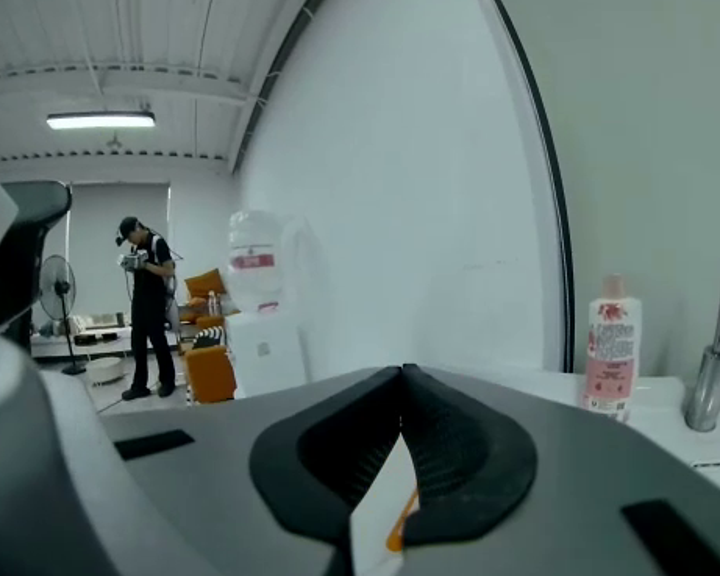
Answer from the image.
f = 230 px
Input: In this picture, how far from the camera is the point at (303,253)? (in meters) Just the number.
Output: 1.124
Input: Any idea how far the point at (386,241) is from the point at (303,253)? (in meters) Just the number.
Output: 0.618
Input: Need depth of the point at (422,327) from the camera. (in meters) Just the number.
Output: 0.541
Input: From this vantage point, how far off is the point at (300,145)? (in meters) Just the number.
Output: 1.068
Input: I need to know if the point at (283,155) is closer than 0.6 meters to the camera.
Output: No
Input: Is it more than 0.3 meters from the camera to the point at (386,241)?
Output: Yes
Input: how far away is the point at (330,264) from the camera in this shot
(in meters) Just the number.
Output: 0.902
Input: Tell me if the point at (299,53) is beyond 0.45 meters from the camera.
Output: Yes
